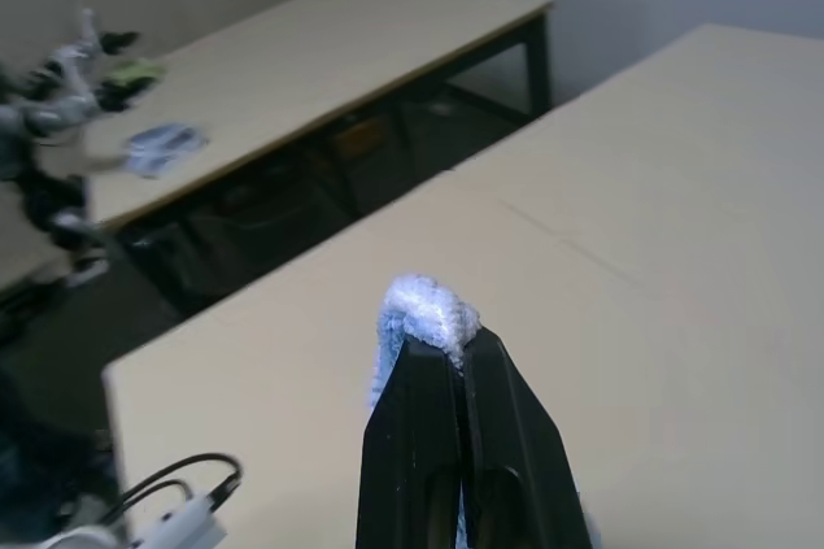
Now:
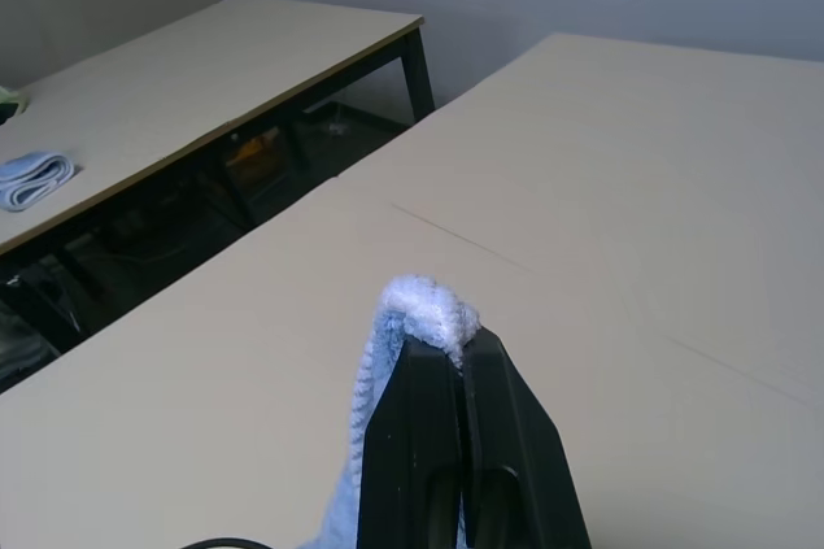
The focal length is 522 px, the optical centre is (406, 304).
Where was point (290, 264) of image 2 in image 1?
[399, 258]
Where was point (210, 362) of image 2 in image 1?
[318, 350]
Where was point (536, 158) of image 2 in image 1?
[670, 170]
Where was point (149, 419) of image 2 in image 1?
[259, 398]
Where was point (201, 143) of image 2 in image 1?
[318, 123]
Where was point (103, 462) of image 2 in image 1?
[216, 432]
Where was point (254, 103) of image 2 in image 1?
[372, 86]
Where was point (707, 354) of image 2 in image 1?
out of view
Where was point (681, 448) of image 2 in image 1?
out of view
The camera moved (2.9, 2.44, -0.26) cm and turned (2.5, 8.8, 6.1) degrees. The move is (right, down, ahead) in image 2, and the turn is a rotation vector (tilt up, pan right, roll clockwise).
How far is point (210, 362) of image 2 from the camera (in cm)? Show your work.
Same point in image 1: (318, 350)
Lens distortion: small
Without the rotation = (318, 350) rotated by (-2.5, -8.8, -6.1) degrees = (239, 389)
Shift in x = 239 - 210 = 29 px
Pixels from centre = 239 - 406 = -167 px
Depth = (focal length * move right - pixels from centre * move ahead) / shift = (522 * 2.9 - (-167) * (-0.26)) / 29 = (1513.8 - 43.42) / 29 = 1470.38 / 29 = 50.7 cm
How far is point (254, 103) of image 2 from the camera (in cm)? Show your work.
Same point in image 1: (372, 86)
Lens distortion: small
Without the rotation = (372, 86) rotated by (-2.5, -8.8, -6.1) degrees = (269, 116)
Shift in x = 269 - 254 = 15 px
Pixels from centre = 269 - 406 = -137 px
Depth = (focal length * move right - pixels from centre * move ahead) / shift = (522 * 2.9 - (-137) * (-0.26)) / 15 = (1513.8 - 35.62) / 15 = 1478.18 / 15 = 98.5 cm
